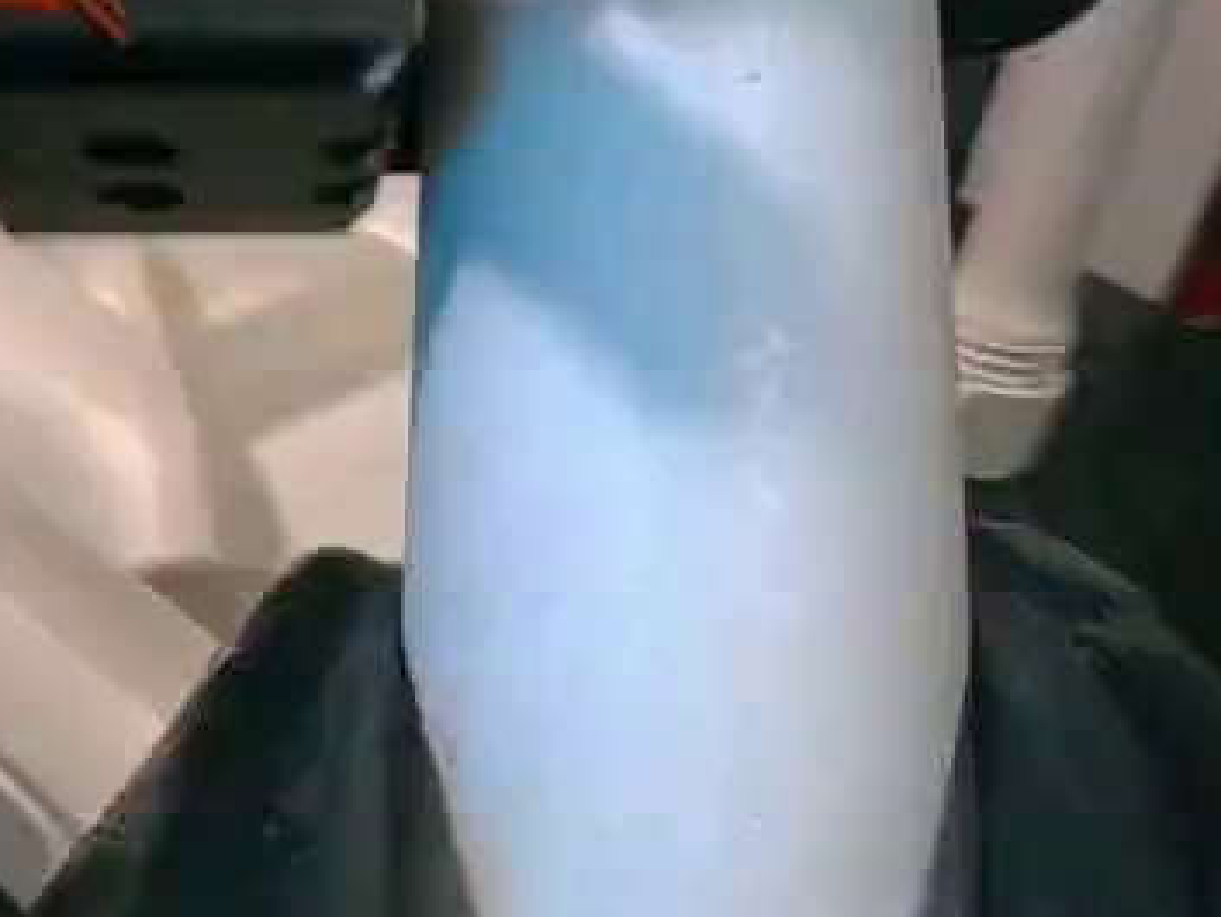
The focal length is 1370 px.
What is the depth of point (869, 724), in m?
0.08
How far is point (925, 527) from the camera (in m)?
0.09
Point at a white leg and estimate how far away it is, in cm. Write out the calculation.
Location: (686, 551)
Opposite edges: (411, 593), (964, 574)
Size in the image = √((964 - 411)² + (593 - 574)²) = 553 px
Actual size ≈ 3.5 cm
Depth = focal length × actual size / size in the image = 1370 × 3.5 / 553 = 8.7 cm
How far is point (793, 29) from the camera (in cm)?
8.7
